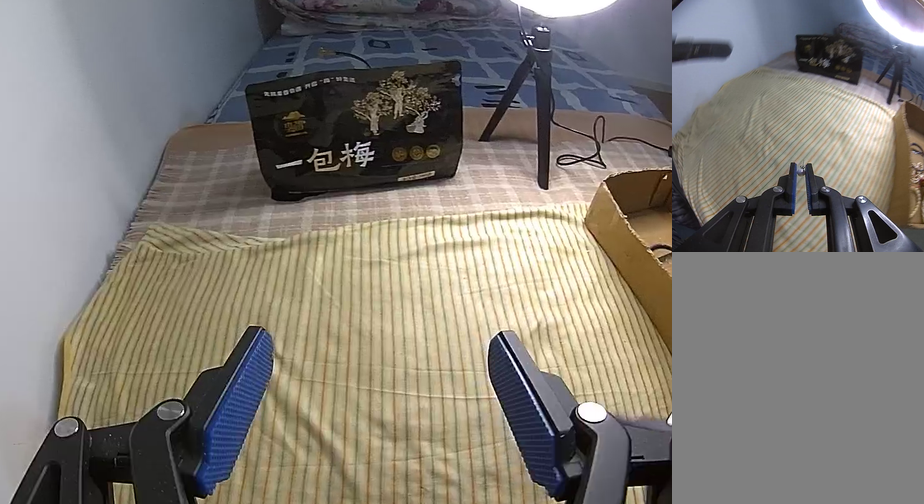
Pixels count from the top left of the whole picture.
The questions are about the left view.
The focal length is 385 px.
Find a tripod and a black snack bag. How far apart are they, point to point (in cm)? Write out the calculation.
Tripod: pixel (545, 105), depth ≈ 42.8 cm
Black snack bag: pixel (357, 130), depth ≈ 41.4 cm
Difference across the image ≈ 23.5 cm
Depth difference = 42.8 - 41.4 = 1.4 cm
Total distance = sqrt(difference across the image^2 + depth difference^2) = sqrt(23.5^2 + 1.4^2) = 23.5 cm
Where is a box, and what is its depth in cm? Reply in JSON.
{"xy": [643, 253], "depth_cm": 29.6}
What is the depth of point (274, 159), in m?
0.410
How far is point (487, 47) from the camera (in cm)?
94.0
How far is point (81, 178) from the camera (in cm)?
33.5
